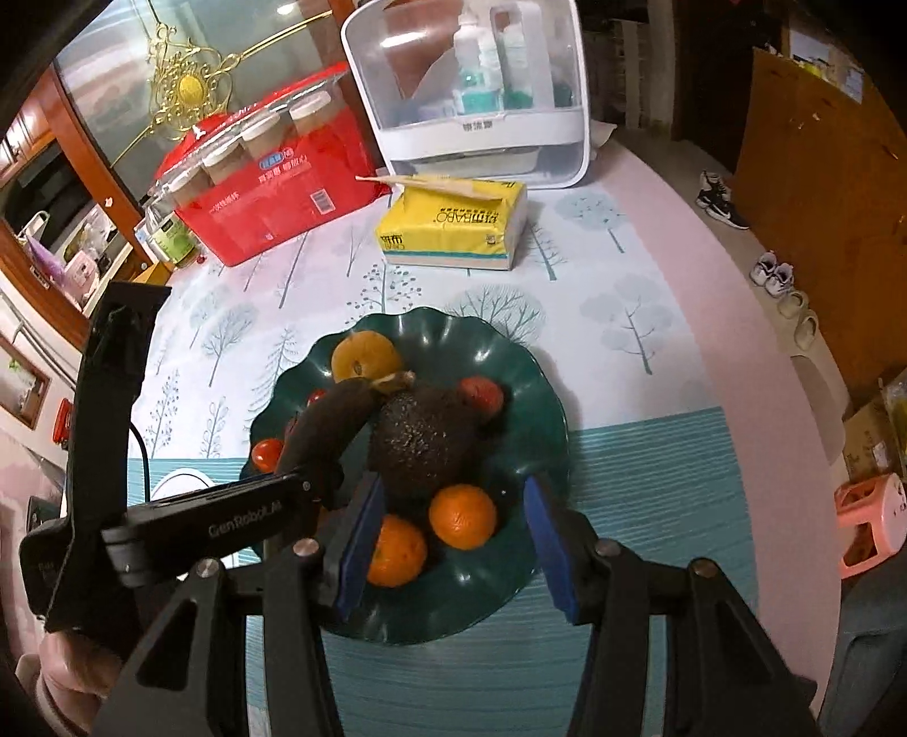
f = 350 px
Q1. Suppose a depth sensor read the dark avocado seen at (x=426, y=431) as exactly as far away as the yellow tissue pack, and the reading for the yellow tissue pack was accurate. Was the reading for the dark avocado too low or too high?
A. too low
B. too high
A1. B.

Q2. Measuring distance in pixels from the image's bottom edge, which of the dark avocado or the yellow tissue pack is farther?
A. the yellow tissue pack
B. the dark avocado
A2. A.

Q3. Would the dark avocado need a longer hook than the yellow tissue pack to pull it in to the camera?
A. yes
B. no
A3. B.

